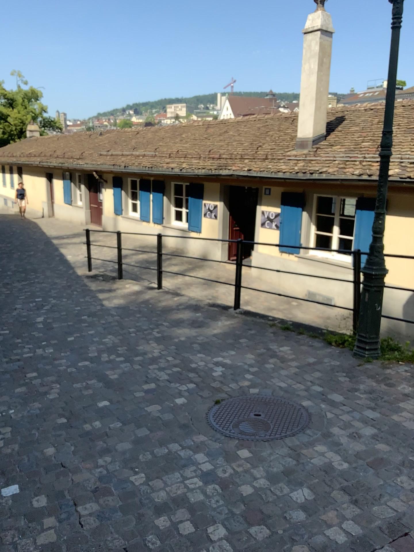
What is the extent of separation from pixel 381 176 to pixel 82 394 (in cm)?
316

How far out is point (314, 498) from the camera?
236 centimetres

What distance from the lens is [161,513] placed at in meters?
2.31

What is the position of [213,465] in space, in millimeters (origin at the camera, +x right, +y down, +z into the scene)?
(32, 1107, 2678)

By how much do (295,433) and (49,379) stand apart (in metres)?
2.29

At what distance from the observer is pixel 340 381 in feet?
12.6

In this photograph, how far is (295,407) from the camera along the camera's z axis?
3.39 metres

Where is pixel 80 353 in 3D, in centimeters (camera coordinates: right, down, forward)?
(-133, 82, 480)

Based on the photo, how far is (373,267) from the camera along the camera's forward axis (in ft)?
14.1

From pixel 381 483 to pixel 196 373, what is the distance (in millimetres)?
2040

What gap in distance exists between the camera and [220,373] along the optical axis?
4.19 m

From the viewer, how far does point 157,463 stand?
273 cm

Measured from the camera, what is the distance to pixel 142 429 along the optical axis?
3152 mm

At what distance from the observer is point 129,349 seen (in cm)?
493

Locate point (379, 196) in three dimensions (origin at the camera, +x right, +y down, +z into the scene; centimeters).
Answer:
(153, -70, 412)

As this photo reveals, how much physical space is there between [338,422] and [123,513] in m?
1.55

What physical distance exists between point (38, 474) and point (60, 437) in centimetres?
42

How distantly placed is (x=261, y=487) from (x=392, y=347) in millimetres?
2676
